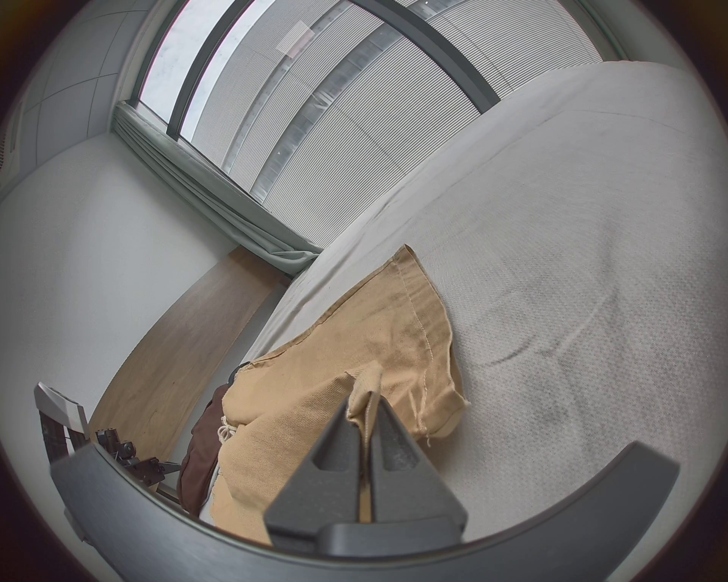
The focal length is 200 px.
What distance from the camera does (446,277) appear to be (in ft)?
0.550

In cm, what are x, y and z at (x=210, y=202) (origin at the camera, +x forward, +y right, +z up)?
(98.9, -96.3, 56.9)

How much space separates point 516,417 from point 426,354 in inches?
2.25

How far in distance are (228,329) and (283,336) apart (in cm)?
68.8

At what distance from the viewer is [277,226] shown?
1.140 meters

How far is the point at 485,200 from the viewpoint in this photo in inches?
7.64

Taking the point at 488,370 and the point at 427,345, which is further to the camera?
the point at 427,345

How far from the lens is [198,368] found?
0.729 m

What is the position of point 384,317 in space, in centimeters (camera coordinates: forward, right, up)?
(17.1, 2.0, -2.2)

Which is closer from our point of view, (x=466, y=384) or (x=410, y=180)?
(x=466, y=384)

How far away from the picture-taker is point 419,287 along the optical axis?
0.561 feet

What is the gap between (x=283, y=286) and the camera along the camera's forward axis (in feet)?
4.396

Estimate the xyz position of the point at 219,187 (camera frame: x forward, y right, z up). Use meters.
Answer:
(0.955, -0.879, 0.643)

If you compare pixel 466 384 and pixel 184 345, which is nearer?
pixel 466 384

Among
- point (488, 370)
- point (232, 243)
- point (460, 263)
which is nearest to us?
point (488, 370)

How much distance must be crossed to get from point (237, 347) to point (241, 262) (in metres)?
0.578

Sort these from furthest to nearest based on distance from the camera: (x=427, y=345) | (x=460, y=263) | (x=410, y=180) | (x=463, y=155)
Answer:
(x=410, y=180) > (x=463, y=155) > (x=460, y=263) > (x=427, y=345)

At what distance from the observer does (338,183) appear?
3.354ft

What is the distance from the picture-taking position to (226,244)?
3.875 ft

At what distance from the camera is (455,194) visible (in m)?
0.270

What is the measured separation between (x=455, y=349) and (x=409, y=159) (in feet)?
3.522

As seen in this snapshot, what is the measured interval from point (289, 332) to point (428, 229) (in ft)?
1.301

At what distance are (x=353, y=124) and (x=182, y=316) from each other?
1.313m
